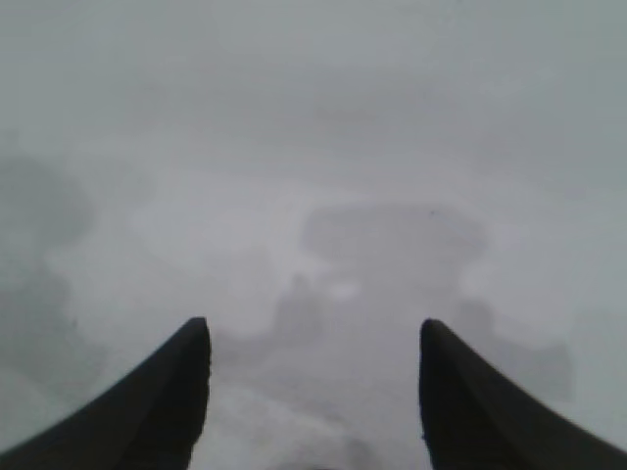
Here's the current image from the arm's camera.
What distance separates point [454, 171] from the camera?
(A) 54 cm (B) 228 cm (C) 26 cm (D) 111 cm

(C) 26 cm

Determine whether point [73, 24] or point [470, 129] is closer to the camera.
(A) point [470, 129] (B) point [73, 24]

(A) point [470, 129]

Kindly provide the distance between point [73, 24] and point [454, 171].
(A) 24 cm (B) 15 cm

(A) 24 cm

